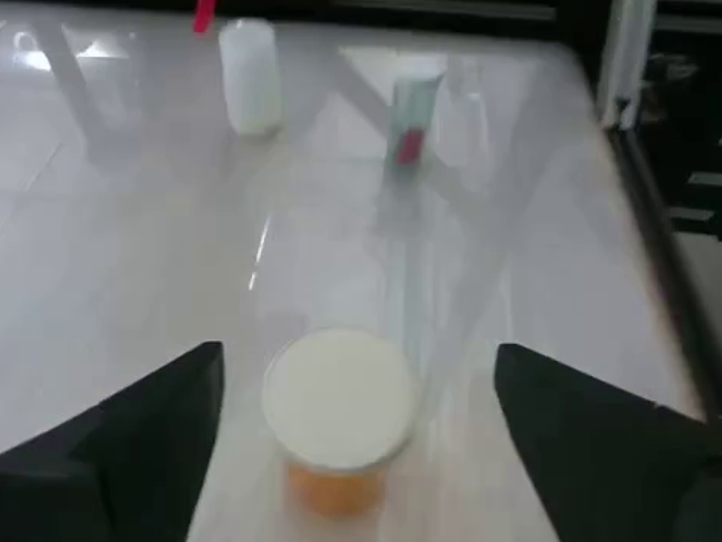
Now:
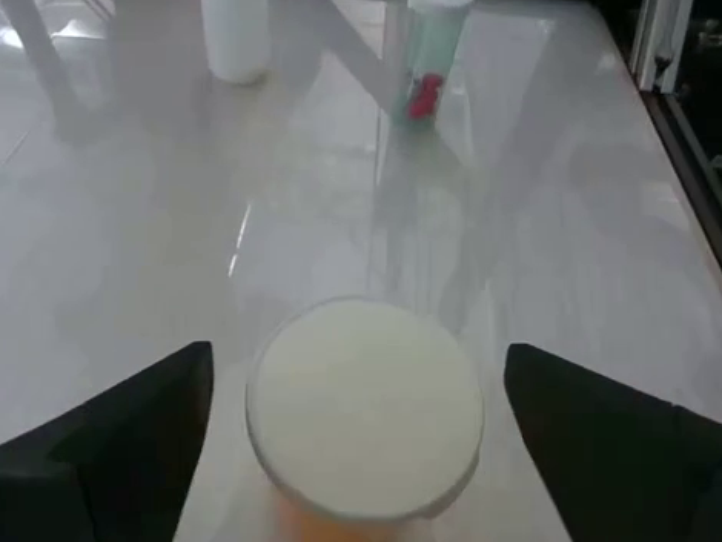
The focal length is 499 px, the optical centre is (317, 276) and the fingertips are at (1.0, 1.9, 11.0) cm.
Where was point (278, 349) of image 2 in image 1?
[283, 368]
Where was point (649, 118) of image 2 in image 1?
[611, 152]
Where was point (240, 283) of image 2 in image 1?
[258, 299]
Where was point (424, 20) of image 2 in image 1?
[406, 89]
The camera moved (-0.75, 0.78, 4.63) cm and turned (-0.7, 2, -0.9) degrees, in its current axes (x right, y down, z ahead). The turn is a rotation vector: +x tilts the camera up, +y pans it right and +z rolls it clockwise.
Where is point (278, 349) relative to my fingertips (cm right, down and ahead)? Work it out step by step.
Match in image 1: (283, 368)
Lens distortion: small
Corrected for the turn = (283, 368) rotated by (0.7, -2, 0.9) degrees = (264, 361)
Shift in x = 264 − 278 = -14 px
Pixels from centre = 264 − 317 = -53 px
Depth = (focal length × move right − pixels from centre × move ahead) / shift = (499 × (-0.75) − (-53) × 4.63) / (-14) = (-374.25 − (-245.39)) / (-14) = -128.86 / (-14) = 9.2 cm
Right of the camera = (x − centre x) × depth / focal length = (278 − 317) × 9.2 / 499 = -0.7 cm
Down from the camera = (y − centre y) × depth / focal length = (349 − 276) × 9.2 / 499 = 1.3 cm
Offset = (right, down, depth) − fingertips = (-0.7, 1.3, 9.2) − (1.0, 1.9, 11.0) = (-1.7, -0.6, -1.8) cm
Is that point where the fingertips would close? maybe
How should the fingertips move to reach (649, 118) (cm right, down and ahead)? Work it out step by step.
Match in image 1: (611, 152)
Lens distortion: small
Corrected for the turn = (611, 152) rotated by (0.7, -2, 0.9) degrees = (591, 152)
Shift in x = 591 − 649 = -58 px
Pixels from centre = 591 − 317 = 274 px
Depth = (focal length × move right − pixels from centre × move ahead) / shift = (499 × (-0.75) − 274 × 4.63) / (-58) = (-374.25 − 1268.62) / (-58) = -1642.87 / (-58) = 28.3 cm
Right of the camera ≈ 19.0 cm
Down from the camera ≈ -9.0 cm
Offset = (right, down, depth) − fingertips = (19.0, -9.0, 28.3) − (1.0, 1.9, 11.0) = (18.0, -10.9, 17.3) cm
Is that point where the fingertips would close? no
